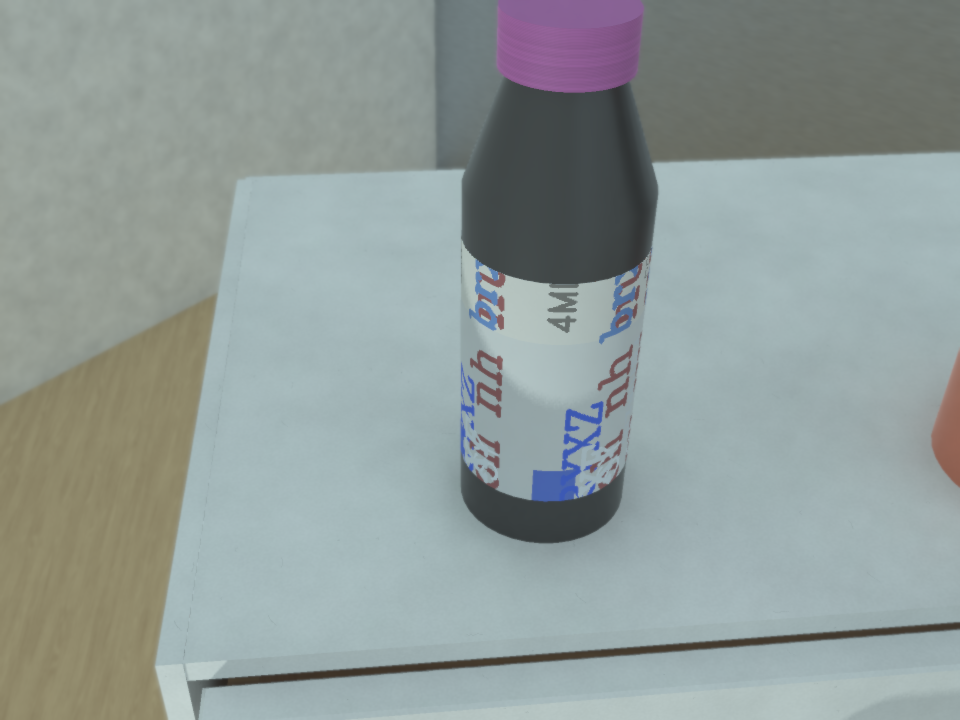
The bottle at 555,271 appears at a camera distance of 23.4 cm.
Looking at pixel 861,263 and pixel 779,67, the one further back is pixel 779,67.
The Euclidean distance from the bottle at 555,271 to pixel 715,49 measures 297.1 cm.
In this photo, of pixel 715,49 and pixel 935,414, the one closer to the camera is pixel 935,414.
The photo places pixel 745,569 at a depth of 27.6 cm.
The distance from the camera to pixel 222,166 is 313.8 cm.
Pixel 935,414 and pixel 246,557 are 20.7 cm apart.
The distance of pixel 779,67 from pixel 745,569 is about 286.6 cm.
